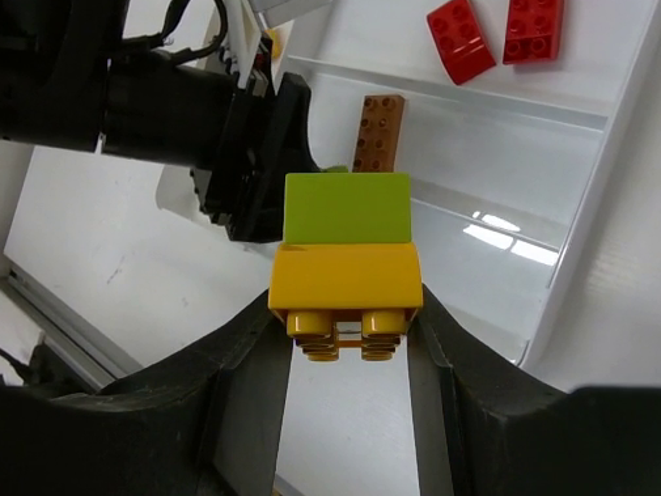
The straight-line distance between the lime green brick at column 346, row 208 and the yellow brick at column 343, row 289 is 28 millimeters.
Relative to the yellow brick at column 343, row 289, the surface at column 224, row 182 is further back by 184 millimeters.
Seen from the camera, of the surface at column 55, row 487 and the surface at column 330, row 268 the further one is the surface at column 330, row 268.
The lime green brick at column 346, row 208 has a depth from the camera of 127 millimeters.
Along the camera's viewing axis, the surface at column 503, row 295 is 329 millimeters out.
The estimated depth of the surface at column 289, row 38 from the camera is 419 millimeters.
